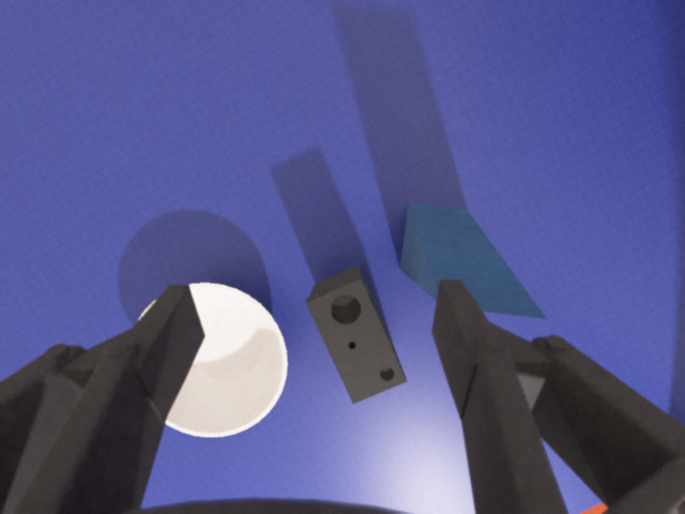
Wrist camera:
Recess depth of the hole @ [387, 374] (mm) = 4 millimeters
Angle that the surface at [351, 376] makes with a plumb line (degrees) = 90°
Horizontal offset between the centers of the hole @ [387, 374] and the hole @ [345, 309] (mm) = 53 millimeters
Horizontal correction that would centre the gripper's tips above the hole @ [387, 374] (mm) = 83 millimeters
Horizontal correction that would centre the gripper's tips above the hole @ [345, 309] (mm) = 30 millimeters
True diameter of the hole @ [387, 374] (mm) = 10 millimeters
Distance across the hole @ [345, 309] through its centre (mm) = 20 millimeters
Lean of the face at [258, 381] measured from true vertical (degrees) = 44°
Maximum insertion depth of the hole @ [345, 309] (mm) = 8 millimeters
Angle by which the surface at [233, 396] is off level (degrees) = 47°
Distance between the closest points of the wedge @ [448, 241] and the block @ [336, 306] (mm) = 32 millimeters
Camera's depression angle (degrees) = 84°
